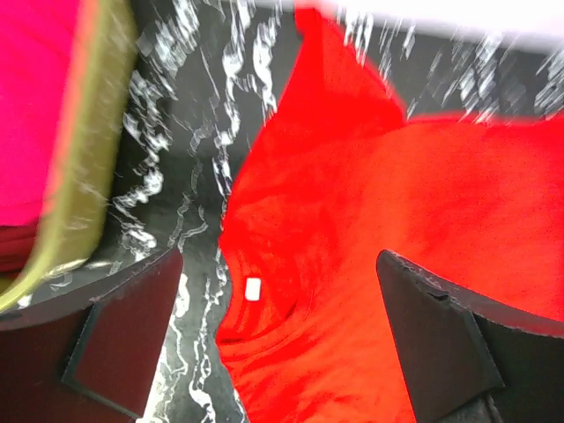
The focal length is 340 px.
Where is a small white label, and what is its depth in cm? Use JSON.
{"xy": [253, 282], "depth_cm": 43.8}
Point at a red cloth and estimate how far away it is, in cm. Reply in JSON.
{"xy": [344, 181], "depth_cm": 46.8}
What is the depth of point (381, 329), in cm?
46.6
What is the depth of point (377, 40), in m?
0.492
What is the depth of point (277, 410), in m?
0.432
